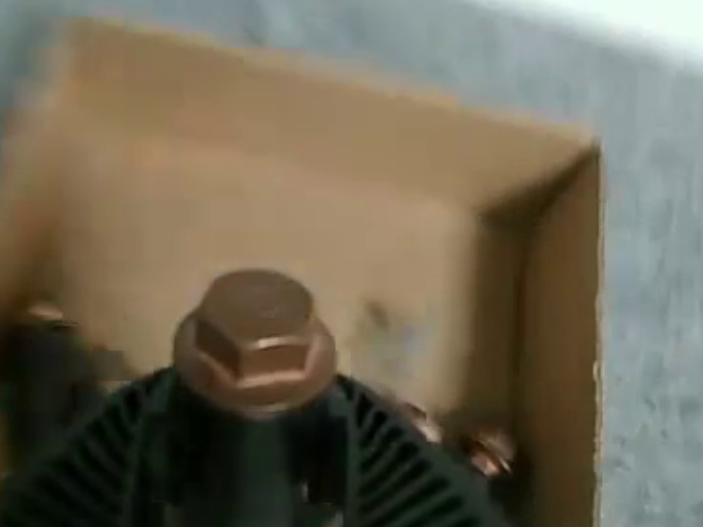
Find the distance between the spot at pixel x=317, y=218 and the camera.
28.0 centimetres from the camera.
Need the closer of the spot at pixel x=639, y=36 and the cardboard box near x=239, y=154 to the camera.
Closer: the cardboard box near x=239, y=154
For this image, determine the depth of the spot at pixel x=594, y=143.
25.7 centimetres from the camera.
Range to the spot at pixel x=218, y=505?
Somewhere near 11.6 centimetres.
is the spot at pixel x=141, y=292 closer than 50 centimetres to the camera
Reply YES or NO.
YES
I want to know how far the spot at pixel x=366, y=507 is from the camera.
About 10.0 centimetres.
